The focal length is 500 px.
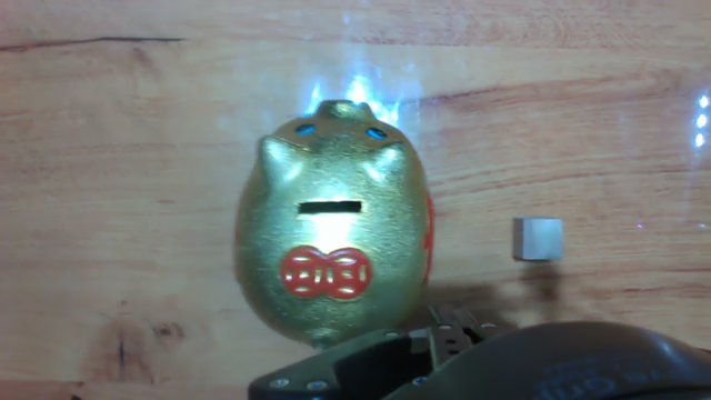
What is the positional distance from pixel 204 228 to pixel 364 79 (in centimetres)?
17.3

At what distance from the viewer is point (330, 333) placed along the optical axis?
0.288 metres

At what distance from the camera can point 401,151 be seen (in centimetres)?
28.9

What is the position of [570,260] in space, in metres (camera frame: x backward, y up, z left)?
(-0.399, -0.046, -0.164)

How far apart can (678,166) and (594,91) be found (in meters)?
0.088

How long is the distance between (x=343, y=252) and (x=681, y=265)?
0.290 meters

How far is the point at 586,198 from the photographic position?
398 millimetres

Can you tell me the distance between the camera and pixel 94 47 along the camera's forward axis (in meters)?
0.397

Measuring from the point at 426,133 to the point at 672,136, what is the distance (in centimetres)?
19.3

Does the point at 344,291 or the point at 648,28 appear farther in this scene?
the point at 648,28

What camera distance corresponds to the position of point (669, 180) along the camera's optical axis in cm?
39.7

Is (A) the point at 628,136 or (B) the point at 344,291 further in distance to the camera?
(A) the point at 628,136

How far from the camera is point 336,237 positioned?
0.911 feet

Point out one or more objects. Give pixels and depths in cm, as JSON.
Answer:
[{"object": "pig", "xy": [332, 240], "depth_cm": 27.8}, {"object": "cube", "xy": [538, 240], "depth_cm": 36.7}]

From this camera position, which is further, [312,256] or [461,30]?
[461,30]

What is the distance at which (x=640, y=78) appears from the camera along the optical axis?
15.57 inches

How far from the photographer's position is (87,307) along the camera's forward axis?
40.0 cm

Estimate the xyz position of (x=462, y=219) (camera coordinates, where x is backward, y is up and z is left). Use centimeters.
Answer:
(-39.9, -1.4, -8.0)
